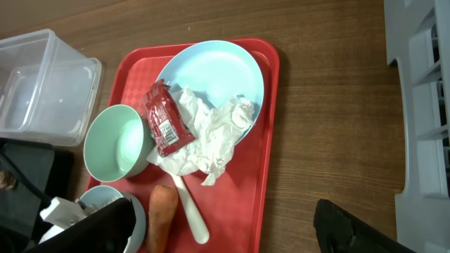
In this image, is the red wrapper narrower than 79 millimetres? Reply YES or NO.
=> YES
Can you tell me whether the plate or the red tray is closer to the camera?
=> red tray
